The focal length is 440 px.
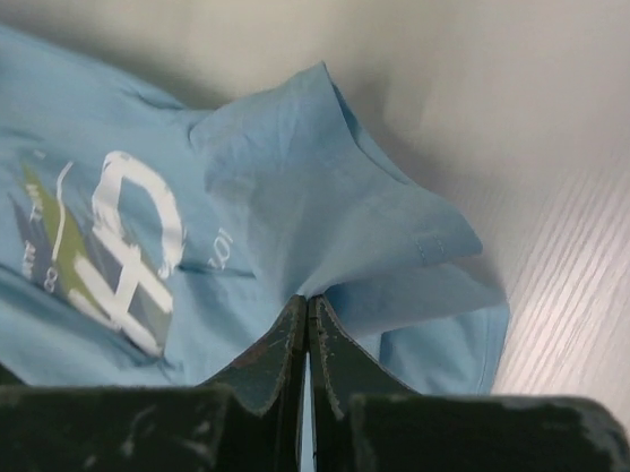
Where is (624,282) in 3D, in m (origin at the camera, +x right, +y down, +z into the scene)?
(0.167, 0.025, 0.235)

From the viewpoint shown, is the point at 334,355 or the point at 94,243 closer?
the point at 334,355

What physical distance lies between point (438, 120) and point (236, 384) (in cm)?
21.9

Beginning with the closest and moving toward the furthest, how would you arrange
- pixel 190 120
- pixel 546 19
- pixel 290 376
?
pixel 290 376, pixel 546 19, pixel 190 120

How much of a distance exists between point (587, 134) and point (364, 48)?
133 mm

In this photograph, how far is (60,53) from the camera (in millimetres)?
341

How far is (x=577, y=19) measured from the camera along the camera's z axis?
22.5 centimetres

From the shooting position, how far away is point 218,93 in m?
0.31

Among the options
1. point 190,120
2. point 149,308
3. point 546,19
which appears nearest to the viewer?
point 546,19

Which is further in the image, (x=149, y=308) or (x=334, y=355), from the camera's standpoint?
(x=149, y=308)

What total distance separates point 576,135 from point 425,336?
14.2 cm

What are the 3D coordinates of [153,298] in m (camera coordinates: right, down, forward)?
(-0.132, 0.051, 0.362)

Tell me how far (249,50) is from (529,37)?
0.17 metres

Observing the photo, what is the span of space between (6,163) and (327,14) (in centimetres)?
32.5

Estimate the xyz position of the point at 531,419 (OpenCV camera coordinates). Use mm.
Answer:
(16, 14, 32)

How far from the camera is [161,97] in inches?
12.62

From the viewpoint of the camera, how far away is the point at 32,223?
15.89 inches

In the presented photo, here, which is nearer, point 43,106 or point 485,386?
point 485,386

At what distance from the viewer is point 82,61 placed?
33.6cm

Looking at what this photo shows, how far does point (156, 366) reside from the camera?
36.4cm

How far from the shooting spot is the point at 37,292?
1.349 ft

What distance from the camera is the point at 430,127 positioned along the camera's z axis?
0.26 meters

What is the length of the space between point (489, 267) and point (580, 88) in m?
0.11
